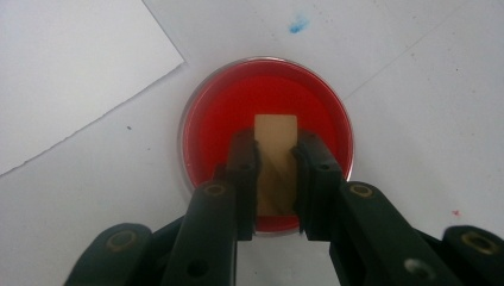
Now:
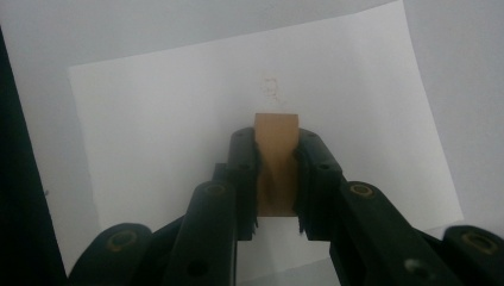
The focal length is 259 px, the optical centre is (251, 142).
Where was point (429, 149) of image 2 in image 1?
[142, 13]
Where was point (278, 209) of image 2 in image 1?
moved
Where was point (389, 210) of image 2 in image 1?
on the gripper
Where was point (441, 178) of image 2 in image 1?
[162, 34]
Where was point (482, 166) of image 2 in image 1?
[200, 13]
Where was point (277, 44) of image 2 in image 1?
out of view
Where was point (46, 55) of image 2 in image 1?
out of view
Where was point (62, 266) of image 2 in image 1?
out of view
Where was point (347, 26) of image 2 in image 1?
out of view
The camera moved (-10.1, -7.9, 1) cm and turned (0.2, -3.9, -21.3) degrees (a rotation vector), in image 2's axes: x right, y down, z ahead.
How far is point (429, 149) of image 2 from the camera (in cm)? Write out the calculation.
Same point in image 1: (142, 13)
Lens distortion: small
With the camera's turn undone = (142, 13) rotated by (-0.2, 3.9, 21.3) degrees = (214, -10)
Disparity in x = 214 - 429 = -215 px
Pixels from centre = 214 - 251 = -37 px
Depth = (focal length × move right - pixels from centre × move ahead) / disparity = (259 × (-10.1) - (-37) × 1) / (-215) = (-2615.9 - (-37)) / (-215) = -2578.9 / (-215) = 12.0 cm
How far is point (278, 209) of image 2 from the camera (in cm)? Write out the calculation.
Same point in image 1: it moved, so can't triangulate
Depth by eye ≈ 9.0 cm
